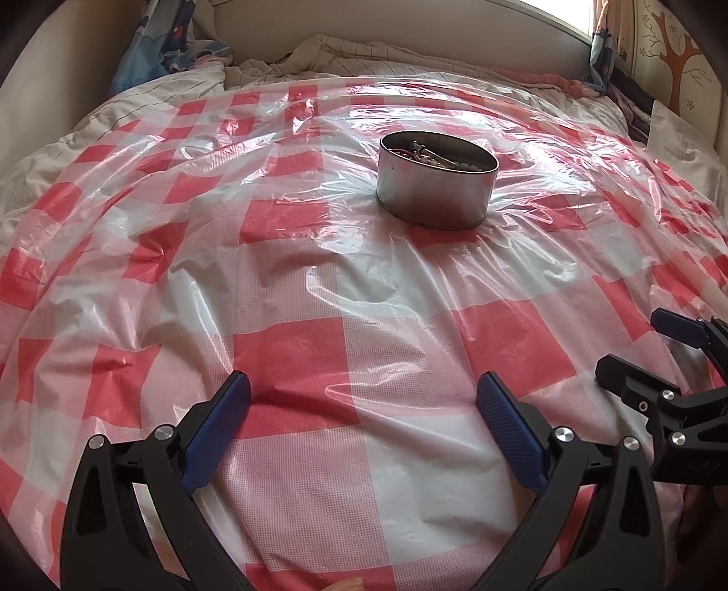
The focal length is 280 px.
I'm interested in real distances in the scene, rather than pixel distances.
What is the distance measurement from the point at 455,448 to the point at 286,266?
0.400 ft

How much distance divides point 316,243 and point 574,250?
189mm

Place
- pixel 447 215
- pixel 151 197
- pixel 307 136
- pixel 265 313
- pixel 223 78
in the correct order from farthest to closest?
1. pixel 223 78
2. pixel 307 136
3. pixel 151 197
4. pixel 447 215
5. pixel 265 313

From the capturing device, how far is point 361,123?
1.084ft

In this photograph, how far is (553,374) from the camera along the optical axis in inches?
4.40

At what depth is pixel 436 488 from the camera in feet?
0.253

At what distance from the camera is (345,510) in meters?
0.071

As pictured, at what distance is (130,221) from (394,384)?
259 mm

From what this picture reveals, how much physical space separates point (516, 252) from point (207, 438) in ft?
0.647

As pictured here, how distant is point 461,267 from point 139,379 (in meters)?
0.196

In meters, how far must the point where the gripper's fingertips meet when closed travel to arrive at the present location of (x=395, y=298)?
0.040

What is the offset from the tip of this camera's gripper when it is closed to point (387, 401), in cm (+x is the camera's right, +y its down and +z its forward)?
(1.0, 0.6, -2.8)

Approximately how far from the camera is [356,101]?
1.282ft

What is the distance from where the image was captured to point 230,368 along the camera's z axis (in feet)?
0.379

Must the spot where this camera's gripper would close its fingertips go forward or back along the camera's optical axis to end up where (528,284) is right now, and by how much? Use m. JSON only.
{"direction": "forward", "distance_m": 0.021}

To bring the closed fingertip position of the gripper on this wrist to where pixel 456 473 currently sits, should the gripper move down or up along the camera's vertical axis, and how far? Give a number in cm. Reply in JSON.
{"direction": "down", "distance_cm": 2.8}

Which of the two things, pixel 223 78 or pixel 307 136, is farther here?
pixel 223 78

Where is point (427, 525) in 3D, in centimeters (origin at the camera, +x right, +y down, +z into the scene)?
(2.2, 7.7, 6.9)

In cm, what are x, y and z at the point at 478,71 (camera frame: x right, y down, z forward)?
(42.6, -82.0, 70.7)

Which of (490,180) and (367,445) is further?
(490,180)

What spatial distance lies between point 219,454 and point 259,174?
0.229m

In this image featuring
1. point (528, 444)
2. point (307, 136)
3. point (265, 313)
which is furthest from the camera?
point (307, 136)

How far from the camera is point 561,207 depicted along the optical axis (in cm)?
19.8

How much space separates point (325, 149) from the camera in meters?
0.271

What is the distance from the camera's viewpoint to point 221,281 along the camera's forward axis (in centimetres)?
14.1

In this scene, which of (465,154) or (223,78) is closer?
(465,154)

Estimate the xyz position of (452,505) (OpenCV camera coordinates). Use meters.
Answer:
(0.032, 0.072, 0.073)
